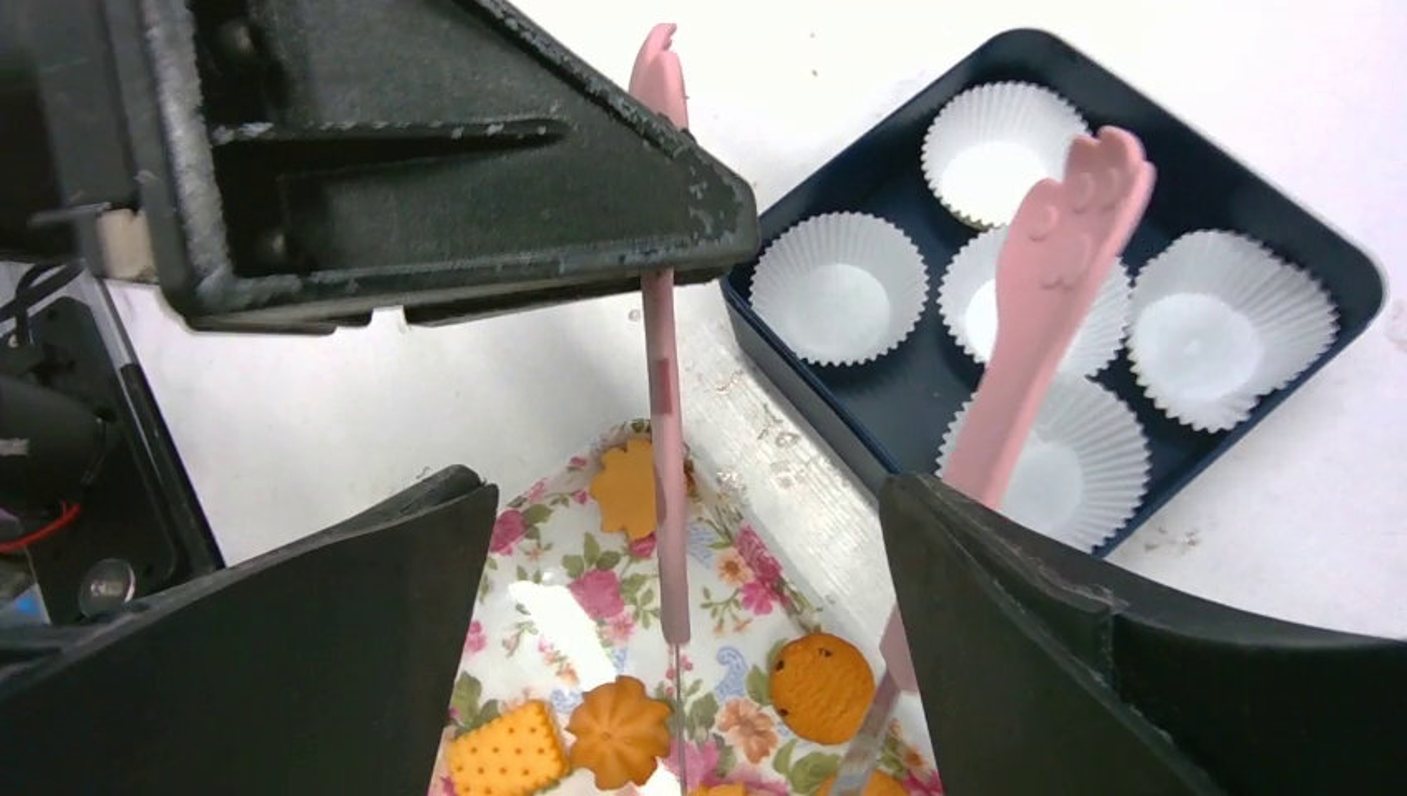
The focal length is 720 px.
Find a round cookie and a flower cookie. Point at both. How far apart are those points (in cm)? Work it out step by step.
Round cookie: pixel (822, 687), depth ≈ 27.8 cm
Flower cookie: pixel (618, 732), depth ≈ 28.8 cm
Gap in the image plane ≈ 8.3 cm
Depth gap = 28.8 − 27.8 = 1.0 cm
Total distance = √(gap in the image plane² + depth gap²) = √(8.3² + 1.0²) = 8.4 cm
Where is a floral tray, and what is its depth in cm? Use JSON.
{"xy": [550, 597], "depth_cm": 32.3}
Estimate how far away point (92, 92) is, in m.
0.101
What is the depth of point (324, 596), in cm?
8.4
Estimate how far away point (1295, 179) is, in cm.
33.0
